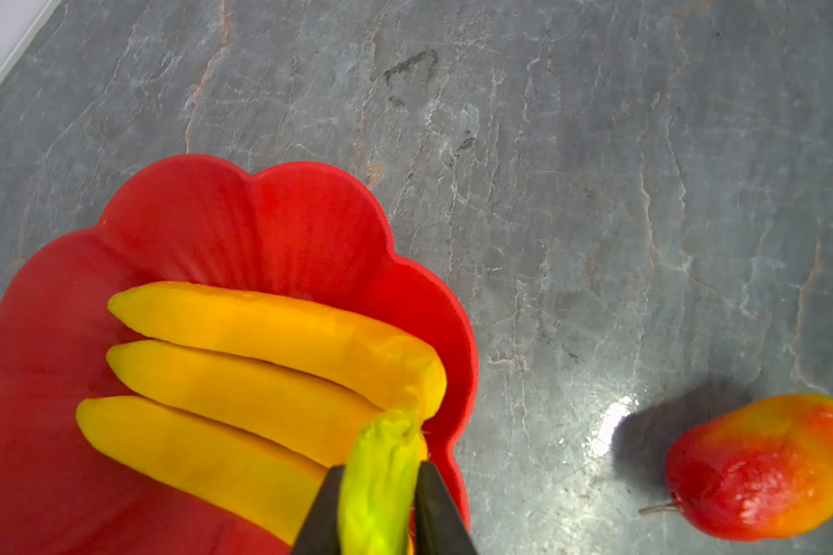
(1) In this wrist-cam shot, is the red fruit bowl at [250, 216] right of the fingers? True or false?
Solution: false
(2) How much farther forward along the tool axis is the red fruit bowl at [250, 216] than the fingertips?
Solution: 5.2 inches
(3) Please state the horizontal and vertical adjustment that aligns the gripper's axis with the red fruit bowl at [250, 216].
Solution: 2.6 inches to the left, then 1.4 inches up
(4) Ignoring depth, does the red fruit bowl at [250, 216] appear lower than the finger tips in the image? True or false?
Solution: false
